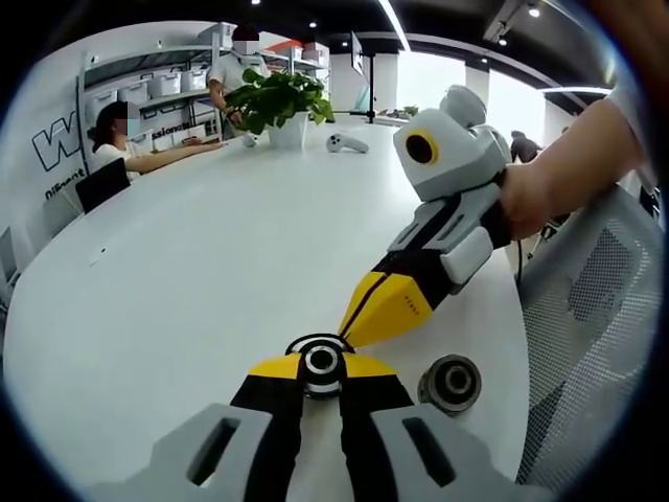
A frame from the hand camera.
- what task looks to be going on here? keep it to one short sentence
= Someone seems to be handling small round metal parts on a table with two handheld grippers.
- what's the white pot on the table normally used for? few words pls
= Holding a plant.
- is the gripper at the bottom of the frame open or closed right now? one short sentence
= It's mostly closed, with its jaws around a round metal part.
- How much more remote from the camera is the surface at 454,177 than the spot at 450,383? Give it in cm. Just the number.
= 2.5
